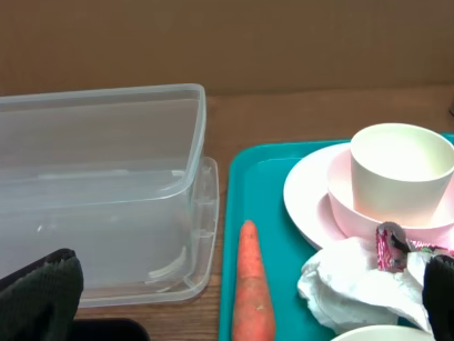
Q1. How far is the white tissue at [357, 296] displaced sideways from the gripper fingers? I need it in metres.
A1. 0.062 metres right, more or less.

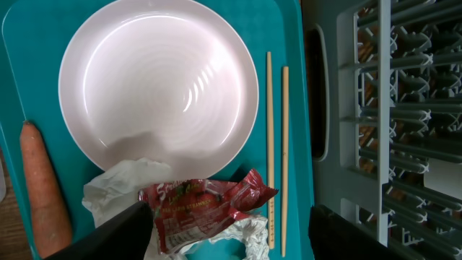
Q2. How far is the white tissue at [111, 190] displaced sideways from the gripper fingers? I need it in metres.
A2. 0.112 metres left, more or less.

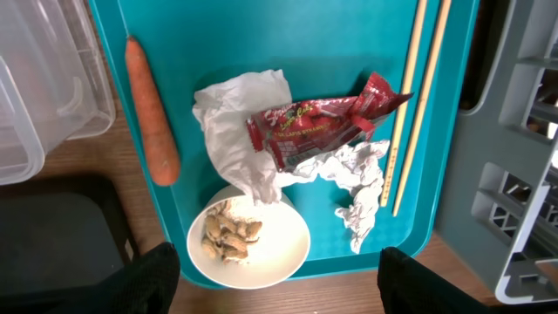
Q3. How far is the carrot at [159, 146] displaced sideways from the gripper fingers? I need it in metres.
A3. 0.104 metres left, more or less.

